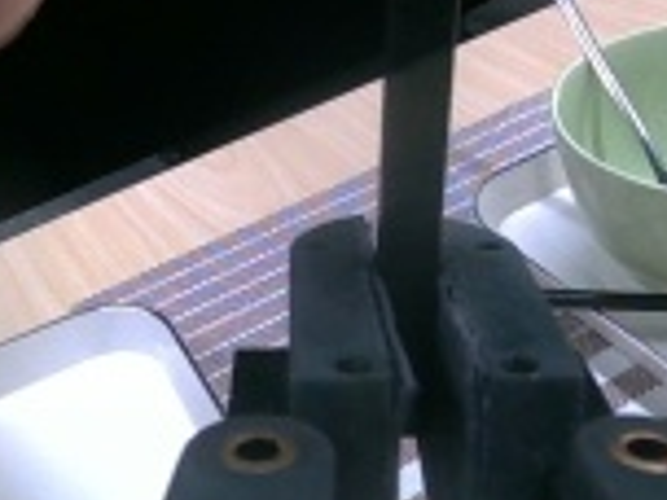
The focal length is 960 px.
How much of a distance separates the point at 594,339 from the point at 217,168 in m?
0.206

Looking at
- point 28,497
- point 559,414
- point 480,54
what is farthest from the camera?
point 480,54

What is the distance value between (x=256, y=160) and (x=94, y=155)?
33.50 inches

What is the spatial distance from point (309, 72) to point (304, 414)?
4.317 feet

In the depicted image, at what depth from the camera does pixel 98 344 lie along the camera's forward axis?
13.77 inches

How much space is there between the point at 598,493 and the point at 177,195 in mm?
393

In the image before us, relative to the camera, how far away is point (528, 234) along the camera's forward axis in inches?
15.15

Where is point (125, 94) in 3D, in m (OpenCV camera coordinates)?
(-0.272, -0.203, 1.232)

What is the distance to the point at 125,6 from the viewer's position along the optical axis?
116.8 centimetres

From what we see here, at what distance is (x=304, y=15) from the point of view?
4.304ft

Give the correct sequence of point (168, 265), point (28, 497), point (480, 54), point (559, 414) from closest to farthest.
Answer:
point (559, 414) < point (28, 497) < point (168, 265) < point (480, 54)

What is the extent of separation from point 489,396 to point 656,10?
1.639 feet

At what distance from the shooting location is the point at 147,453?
0.316 m

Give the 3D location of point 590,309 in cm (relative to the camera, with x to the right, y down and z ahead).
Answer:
(8.7, 2.0, 32.8)

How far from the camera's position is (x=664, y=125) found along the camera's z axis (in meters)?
0.374

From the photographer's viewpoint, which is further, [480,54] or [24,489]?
[480,54]

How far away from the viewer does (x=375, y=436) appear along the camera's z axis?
0.079m

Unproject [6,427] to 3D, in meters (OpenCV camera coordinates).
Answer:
(-0.115, 0.062, 0.333)

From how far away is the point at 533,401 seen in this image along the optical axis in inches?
3.03

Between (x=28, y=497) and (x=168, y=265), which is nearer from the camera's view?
(x=28, y=497)

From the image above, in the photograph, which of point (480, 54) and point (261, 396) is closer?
point (261, 396)

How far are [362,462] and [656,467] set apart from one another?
23mm

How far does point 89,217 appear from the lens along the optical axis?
44.4 cm
